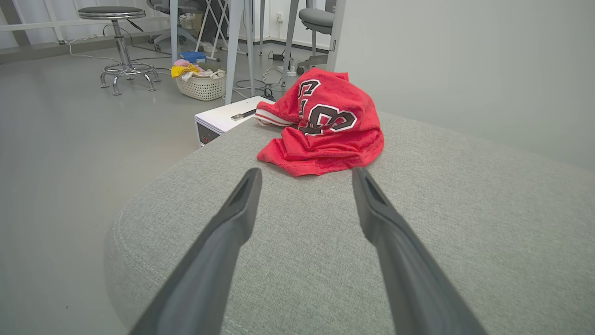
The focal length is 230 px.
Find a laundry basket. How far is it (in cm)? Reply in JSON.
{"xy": [203, 89], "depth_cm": 130.7}
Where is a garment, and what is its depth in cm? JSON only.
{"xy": [335, 142], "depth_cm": 31.1}
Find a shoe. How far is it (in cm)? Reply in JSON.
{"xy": [207, 47], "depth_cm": 228.8}
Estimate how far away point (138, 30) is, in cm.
239.2
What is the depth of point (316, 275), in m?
0.206
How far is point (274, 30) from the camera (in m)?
3.080
